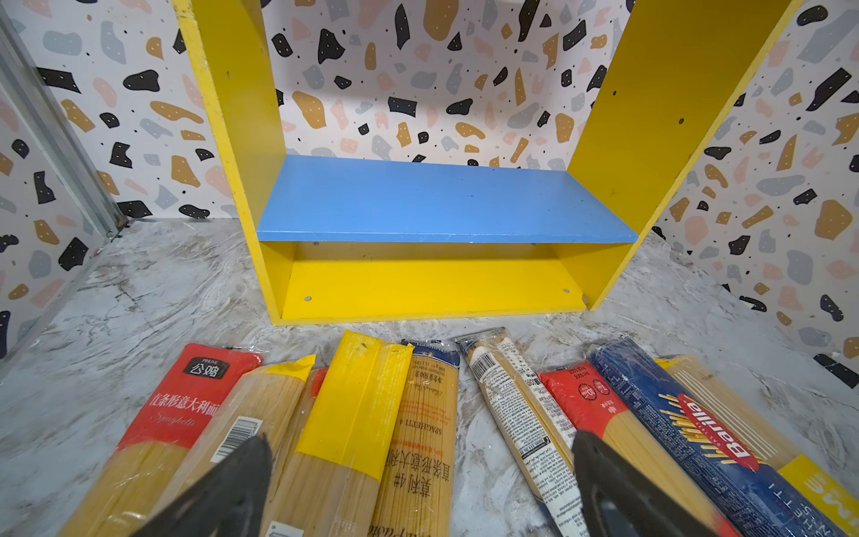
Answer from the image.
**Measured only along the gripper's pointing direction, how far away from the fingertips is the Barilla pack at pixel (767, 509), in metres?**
about 0.099 metres

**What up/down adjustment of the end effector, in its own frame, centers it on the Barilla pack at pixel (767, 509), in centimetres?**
22.0 centimetres down

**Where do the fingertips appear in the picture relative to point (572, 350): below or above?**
below

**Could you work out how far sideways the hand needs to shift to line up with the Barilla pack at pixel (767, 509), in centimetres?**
33.1 centimetres to the right

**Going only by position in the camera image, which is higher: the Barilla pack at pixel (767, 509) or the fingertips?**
the fingertips

